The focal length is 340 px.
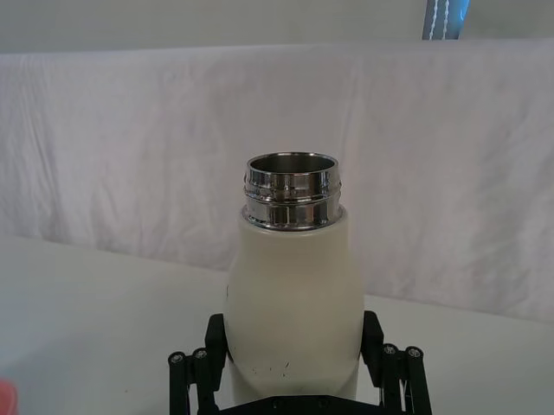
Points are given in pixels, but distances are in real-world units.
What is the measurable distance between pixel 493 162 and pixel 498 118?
5.1 centimetres

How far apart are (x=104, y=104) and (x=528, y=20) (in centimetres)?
68.6

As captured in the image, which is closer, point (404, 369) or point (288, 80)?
point (404, 369)

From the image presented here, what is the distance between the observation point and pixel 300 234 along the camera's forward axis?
13.5 centimetres

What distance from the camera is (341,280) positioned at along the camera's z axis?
0.475 feet

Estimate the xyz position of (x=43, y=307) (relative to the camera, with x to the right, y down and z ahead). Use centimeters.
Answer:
(-29.7, 11.9, 42.3)

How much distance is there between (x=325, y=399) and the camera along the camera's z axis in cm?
12.8

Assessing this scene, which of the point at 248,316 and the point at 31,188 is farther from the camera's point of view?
the point at 31,188

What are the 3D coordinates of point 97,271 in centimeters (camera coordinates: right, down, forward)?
(-27.1, 8.6, 50.1)

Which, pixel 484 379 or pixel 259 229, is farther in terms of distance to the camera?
pixel 484 379

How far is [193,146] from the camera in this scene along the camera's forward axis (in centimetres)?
51.9

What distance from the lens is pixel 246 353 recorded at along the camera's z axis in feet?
0.488

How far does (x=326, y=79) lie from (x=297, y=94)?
0.042 metres

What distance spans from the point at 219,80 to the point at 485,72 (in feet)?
1.080

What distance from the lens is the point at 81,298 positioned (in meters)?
0.440

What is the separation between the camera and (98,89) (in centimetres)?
53.5

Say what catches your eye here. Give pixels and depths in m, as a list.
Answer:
- thermos (293, 286): 0.139 m

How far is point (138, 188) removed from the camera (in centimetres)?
57.7
